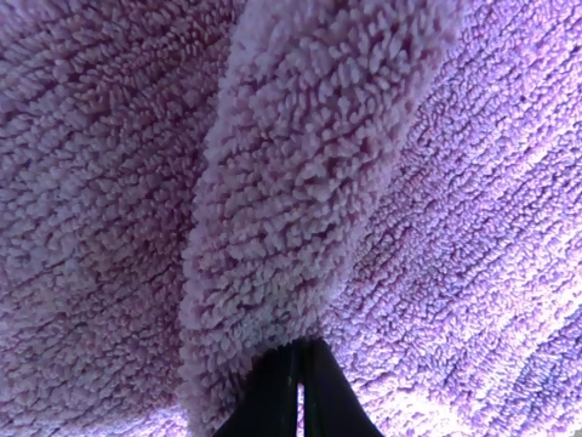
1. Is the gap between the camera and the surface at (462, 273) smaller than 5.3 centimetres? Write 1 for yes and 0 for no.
0
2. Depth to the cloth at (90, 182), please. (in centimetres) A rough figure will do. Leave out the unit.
7
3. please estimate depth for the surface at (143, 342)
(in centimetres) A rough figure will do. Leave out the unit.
8
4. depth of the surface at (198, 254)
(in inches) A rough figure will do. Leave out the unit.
3
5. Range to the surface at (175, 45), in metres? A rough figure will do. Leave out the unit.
0.07
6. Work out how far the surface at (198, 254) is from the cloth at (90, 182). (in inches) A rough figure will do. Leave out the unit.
1
